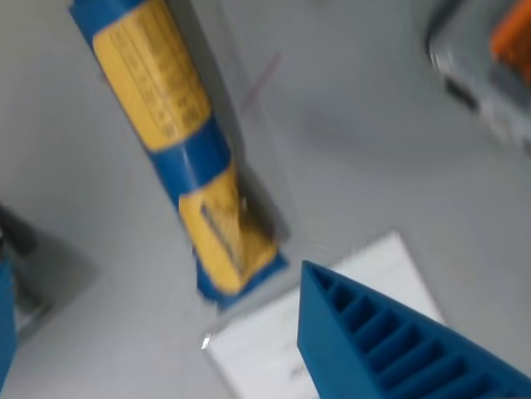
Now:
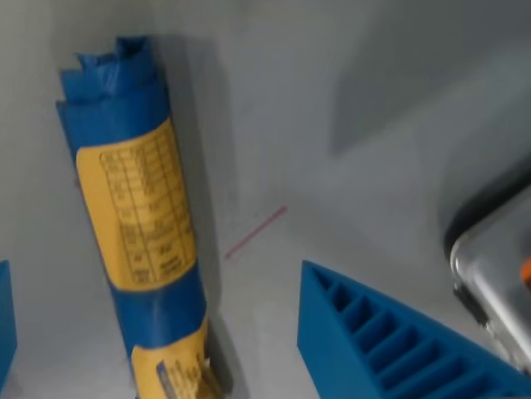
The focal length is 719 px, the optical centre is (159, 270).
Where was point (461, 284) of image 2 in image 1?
[445, 78]
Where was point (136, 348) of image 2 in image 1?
[180, 199]
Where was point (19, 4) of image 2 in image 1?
out of view
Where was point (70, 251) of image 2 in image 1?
[110, 138]
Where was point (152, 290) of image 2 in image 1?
[179, 141]
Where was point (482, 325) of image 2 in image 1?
[475, 113]
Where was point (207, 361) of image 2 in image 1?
[243, 200]
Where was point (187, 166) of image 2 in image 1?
[188, 38]
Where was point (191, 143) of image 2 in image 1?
[186, 18]
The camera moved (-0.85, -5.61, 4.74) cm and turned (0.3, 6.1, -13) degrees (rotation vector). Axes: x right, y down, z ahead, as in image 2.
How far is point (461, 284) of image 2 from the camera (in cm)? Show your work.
In image 1: (445, 78)
Lens distortion: small
With the camera's turn undone = (445, 78) rotated by (-0.3, -6.1, 13) degrees = (393, 147)
Parallax in y = 147 - 284 = -137 px
Pixels from centre = 147 - 270 = -123 px
Depth = (focal length * move down - pixels from centre * move ahead) / parallax = (719 * (-5.61) - (-123) * 4.74) / (-137) = (-4033.59 - (-583.02)) / (-137) = -3450.57 / (-137) = 25.2 cm
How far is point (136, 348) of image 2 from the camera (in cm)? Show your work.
In image 1: (180, 199)
Lens distortion: small
With the camera's turn undone = (180, 199) rotated by (-0.3, -6.1, 13) degrees = (119, 201)
Parallax in y = 201 - 348 = -147 px
Pixels from centre = 201 - 270 = -69 px
Depth = (focal length * move down - pixels from centre * move ahead) / parallax = (719 * (-5.61) - (-69) * 4.74) / (-147) = (-4033.59 - (-327.06)) / (-147) = -3706.53 / (-147) = 25.2 cm
